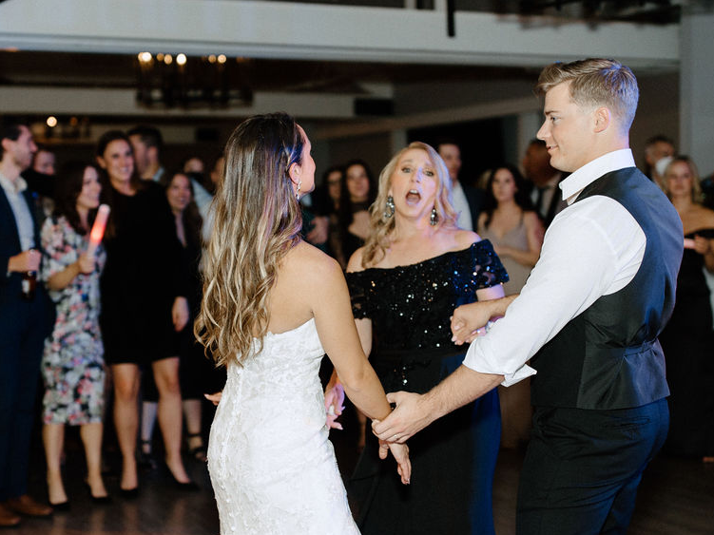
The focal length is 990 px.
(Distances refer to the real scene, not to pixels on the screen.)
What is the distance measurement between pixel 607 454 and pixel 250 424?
29.8 inches

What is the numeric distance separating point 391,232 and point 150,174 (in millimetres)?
2497

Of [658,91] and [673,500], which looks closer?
[673,500]

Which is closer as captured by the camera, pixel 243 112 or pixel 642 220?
pixel 642 220

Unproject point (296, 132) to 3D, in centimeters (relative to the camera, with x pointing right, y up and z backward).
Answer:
(-13, 29, -211)

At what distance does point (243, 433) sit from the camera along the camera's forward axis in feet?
7.09

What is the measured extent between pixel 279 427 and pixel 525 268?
3.65 metres

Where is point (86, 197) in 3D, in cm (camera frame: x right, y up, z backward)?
(-123, 32, -448)

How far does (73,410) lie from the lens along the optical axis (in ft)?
14.6

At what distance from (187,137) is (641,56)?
8.84 metres

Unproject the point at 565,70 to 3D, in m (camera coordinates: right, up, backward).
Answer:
(0.45, 0.42, -2.13)

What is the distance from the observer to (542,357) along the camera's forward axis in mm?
2104

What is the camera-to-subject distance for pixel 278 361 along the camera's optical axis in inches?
84.4

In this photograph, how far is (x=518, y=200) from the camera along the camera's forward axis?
18.8 feet

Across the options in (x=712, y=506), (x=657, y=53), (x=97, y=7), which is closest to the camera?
(x=712, y=506)

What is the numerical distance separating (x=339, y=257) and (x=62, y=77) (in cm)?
604

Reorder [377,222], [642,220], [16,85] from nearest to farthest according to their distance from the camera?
[642,220]
[377,222]
[16,85]

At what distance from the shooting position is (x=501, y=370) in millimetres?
2040

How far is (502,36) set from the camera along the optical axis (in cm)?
619

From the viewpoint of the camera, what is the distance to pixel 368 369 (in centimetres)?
217

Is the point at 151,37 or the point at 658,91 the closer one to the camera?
the point at 151,37

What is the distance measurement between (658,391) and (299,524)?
0.81m

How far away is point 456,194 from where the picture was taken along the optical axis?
5.37 metres
